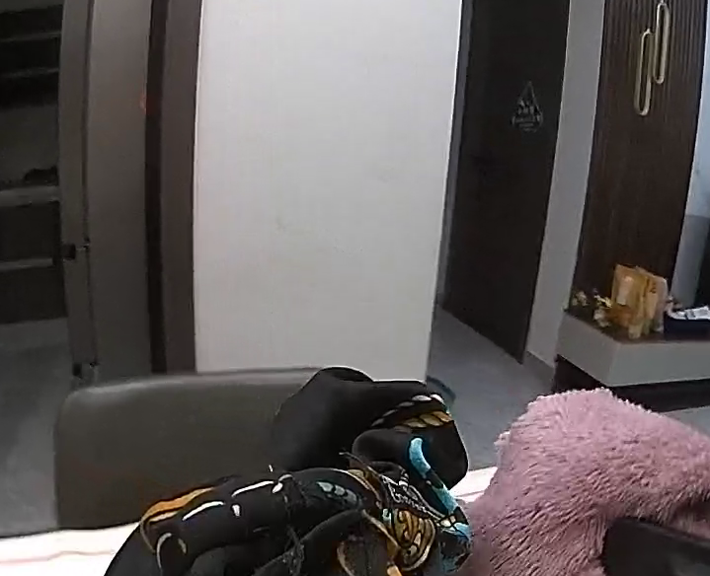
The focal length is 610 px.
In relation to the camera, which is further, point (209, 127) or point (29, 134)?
point (29, 134)

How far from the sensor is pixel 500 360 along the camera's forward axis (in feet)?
10.105

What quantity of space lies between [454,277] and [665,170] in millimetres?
1520

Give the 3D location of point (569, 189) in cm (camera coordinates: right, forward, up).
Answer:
(97.7, 267.4, 48.2)

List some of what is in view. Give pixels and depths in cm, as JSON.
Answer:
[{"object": "bunched black patterned scarf", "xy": [305, 575], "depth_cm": 8.8}]

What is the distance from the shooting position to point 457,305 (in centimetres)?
371.9

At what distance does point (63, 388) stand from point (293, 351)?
1.450 metres

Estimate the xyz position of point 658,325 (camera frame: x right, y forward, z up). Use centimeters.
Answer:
(133.8, 245.8, -12.2)

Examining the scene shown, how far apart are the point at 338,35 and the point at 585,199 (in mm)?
1670

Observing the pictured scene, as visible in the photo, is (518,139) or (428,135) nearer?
(428,135)

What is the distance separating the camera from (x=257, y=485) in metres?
0.098

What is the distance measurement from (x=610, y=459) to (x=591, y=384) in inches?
101.15

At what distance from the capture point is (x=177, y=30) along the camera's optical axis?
116.7 cm

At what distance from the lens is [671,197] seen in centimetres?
266.8

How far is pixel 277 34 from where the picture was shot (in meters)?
1.236

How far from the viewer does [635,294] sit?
2.420 m

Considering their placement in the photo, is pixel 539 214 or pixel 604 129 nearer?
pixel 604 129

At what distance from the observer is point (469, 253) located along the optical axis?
11.699 ft
